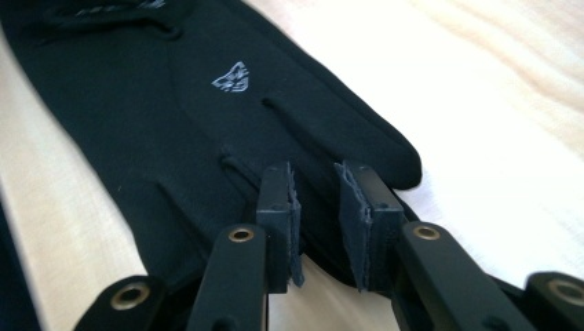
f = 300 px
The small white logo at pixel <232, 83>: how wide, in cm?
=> 1.5 cm.
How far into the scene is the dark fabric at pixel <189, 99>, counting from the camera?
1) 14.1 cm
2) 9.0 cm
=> 1
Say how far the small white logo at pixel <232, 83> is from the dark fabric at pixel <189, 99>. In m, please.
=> 0.022 m.
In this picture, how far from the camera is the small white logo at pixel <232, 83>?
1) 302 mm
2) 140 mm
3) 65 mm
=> 2
